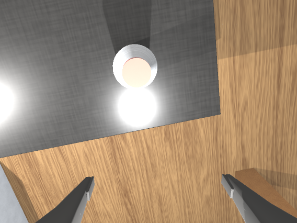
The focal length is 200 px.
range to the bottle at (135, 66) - 19.6 cm.
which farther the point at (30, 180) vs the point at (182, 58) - The point at (30, 180).
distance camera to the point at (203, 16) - 33.7 cm.
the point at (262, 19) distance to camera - 97.9 cm.
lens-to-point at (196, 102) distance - 38.7 cm.
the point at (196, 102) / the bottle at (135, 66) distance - 22.1 cm.
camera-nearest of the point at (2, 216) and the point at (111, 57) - The point at (111, 57).
